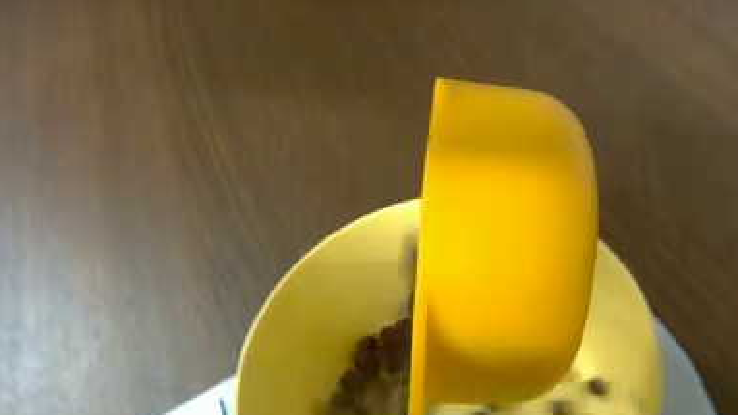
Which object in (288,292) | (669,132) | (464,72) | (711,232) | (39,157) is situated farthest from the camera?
(39,157)

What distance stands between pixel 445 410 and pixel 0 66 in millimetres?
505

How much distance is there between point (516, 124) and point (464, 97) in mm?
11

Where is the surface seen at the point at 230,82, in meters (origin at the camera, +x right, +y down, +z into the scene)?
(-0.094, -0.086, 0.448)

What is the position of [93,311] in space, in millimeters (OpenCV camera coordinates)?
(-142, 55, 336)

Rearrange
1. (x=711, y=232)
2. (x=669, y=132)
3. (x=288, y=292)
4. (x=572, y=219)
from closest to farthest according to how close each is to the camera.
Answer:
(x=572, y=219), (x=288, y=292), (x=711, y=232), (x=669, y=132)

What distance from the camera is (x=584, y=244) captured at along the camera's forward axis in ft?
0.319

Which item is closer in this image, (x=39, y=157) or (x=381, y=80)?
(x=381, y=80)

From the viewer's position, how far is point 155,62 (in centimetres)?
48.7

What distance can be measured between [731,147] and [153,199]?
0.320 metres

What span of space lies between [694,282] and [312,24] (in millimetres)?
326

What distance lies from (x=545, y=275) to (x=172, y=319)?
0.258m

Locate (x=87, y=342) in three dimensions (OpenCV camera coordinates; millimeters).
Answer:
(-139, 68, 323)

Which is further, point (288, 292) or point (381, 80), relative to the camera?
point (381, 80)

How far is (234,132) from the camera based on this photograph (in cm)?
40.7

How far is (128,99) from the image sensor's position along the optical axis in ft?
1.521

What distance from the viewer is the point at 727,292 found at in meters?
0.251

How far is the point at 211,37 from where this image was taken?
19.45 inches

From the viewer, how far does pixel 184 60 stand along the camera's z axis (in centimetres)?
47.9

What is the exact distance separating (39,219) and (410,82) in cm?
24.2

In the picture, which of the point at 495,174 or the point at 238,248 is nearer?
the point at 495,174

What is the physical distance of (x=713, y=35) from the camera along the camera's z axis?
1.175ft

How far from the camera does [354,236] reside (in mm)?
213
